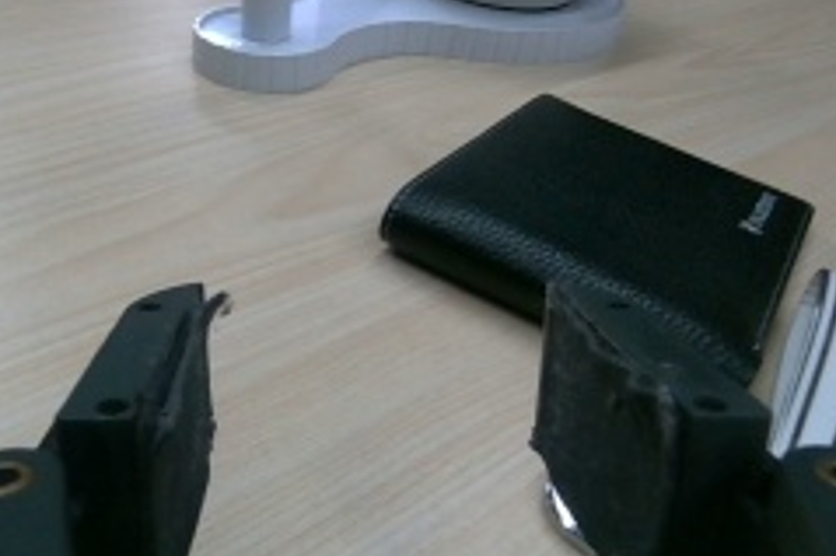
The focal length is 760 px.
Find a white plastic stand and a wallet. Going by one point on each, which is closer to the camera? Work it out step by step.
White plastic stand: pixel (369, 12), depth: about 33.6 cm
Wallet: pixel (564, 201), depth: about 21.8 cm
Compare the depths: 21.8 < 33.6
Closer: wallet
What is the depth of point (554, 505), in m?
0.151
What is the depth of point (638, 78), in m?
0.338
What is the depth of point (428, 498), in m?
0.151
